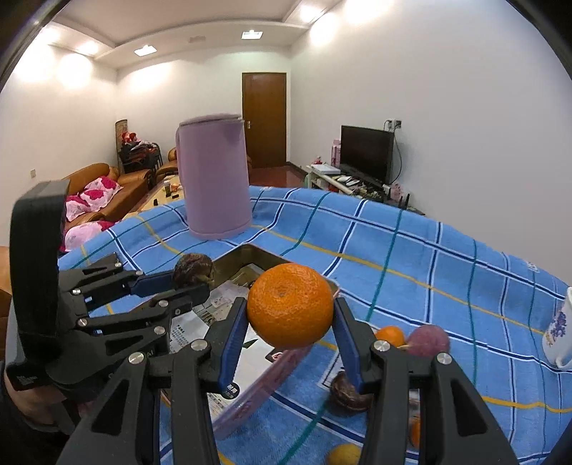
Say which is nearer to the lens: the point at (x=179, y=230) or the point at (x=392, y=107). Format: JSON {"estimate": "point at (x=179, y=230)"}
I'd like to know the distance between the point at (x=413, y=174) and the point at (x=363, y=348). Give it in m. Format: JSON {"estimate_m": 1.744}
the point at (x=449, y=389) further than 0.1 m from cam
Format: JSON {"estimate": false}
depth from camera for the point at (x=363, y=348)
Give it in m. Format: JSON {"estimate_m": 0.075}
